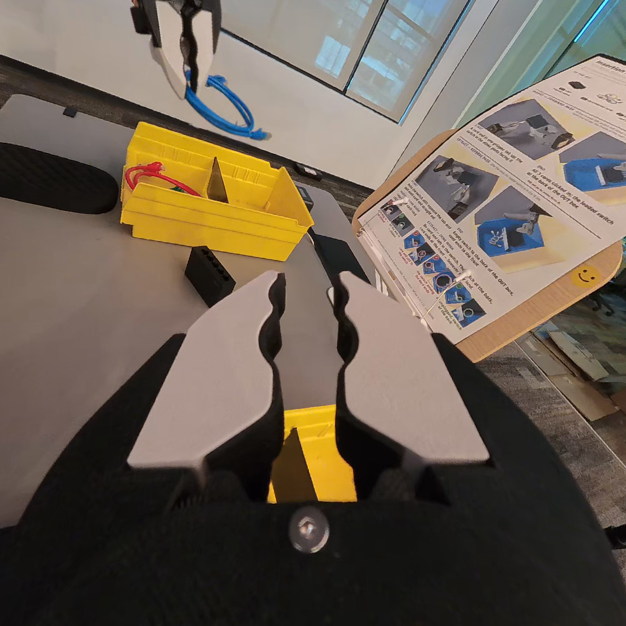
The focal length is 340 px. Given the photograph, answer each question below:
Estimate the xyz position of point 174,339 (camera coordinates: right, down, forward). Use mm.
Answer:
(-38, 7, 94)

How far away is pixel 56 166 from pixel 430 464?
0.673 meters

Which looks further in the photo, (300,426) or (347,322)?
(300,426)

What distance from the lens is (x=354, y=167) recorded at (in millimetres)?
3517

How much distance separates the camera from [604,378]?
285.0cm

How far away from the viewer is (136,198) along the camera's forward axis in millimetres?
466

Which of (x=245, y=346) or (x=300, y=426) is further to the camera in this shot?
(x=300, y=426)

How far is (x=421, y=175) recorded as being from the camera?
0.532m

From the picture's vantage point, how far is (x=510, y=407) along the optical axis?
0.075 m

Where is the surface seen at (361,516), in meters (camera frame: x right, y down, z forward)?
(0.007, 0.031, 0.054)

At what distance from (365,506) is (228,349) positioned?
0.167 ft

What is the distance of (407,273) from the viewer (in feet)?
1.603

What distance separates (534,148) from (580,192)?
0.318 feet

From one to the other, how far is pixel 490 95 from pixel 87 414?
4.002 m

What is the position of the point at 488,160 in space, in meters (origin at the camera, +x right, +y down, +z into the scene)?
(0.250, -0.218, 0.465)

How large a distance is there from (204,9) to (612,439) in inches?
123.09

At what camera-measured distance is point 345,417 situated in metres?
0.073

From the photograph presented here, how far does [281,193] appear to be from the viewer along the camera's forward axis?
2.290ft

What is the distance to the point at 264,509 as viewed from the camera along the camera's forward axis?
54mm

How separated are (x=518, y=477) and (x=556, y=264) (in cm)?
39.9
